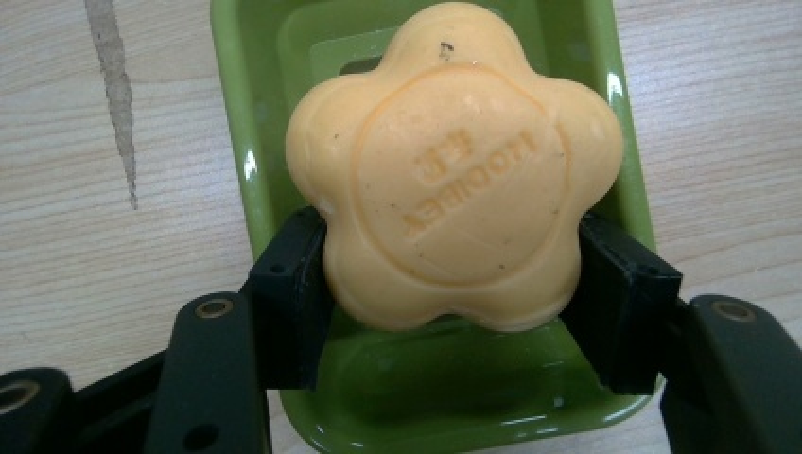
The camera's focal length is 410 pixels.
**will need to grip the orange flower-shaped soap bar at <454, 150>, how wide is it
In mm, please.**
54 mm

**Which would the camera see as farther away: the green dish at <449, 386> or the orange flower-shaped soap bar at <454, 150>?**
the green dish

